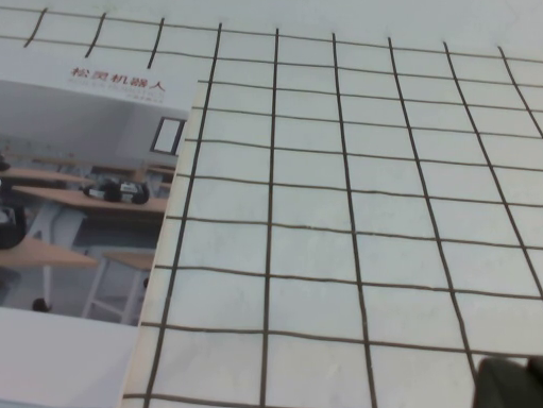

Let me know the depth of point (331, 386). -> 291 millimeters
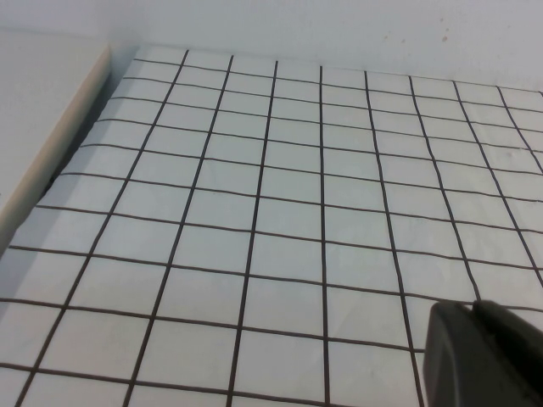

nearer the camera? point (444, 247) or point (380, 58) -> Point (444, 247)
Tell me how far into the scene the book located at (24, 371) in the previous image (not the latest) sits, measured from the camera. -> 273 millimeters
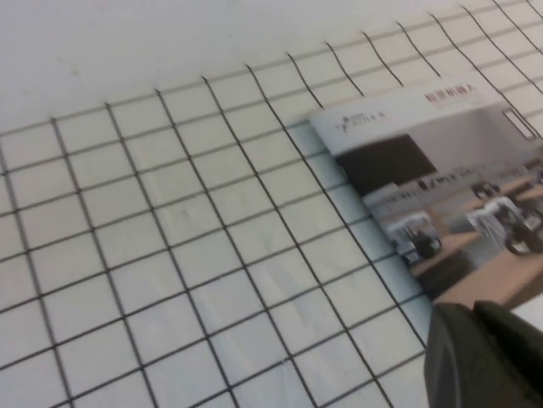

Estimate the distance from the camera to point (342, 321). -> 408 millimeters
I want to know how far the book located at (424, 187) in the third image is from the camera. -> 496 millimeters
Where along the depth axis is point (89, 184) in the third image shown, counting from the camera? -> 454 millimeters
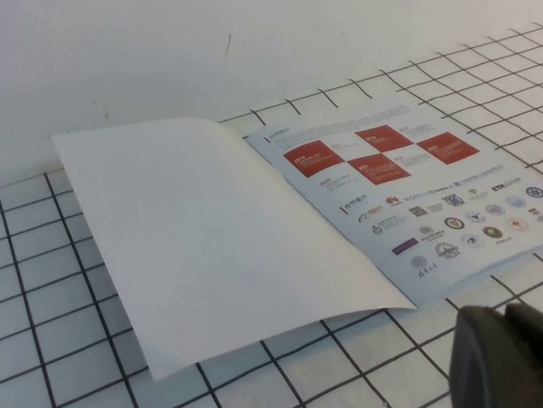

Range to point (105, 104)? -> 613 millimeters
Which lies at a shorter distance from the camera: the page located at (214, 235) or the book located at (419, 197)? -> The page
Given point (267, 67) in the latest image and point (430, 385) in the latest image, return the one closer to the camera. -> Point (430, 385) in the latest image
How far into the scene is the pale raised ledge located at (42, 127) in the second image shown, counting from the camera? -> 438 millimeters
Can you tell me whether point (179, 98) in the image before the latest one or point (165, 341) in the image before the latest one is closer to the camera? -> Point (165, 341) in the image before the latest one
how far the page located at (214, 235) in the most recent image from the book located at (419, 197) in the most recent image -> 211 millimeters
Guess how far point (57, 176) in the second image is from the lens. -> 437 millimeters
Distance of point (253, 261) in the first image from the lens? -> 344 millimeters
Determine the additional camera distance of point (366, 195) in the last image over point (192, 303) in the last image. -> 159 millimeters
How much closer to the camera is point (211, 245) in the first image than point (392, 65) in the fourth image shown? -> 426 millimeters
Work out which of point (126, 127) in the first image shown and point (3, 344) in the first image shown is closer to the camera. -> Point (3, 344) in the first image shown
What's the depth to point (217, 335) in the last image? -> 364 millimeters
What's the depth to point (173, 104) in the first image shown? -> 456 millimeters
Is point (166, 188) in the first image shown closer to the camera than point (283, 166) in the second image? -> Yes
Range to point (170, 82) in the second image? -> 542 millimeters
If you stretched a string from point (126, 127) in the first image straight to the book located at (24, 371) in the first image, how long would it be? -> 195 millimeters
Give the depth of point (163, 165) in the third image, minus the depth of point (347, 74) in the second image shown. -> -133 millimeters
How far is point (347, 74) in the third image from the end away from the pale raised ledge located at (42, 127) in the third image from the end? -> 342 millimeters
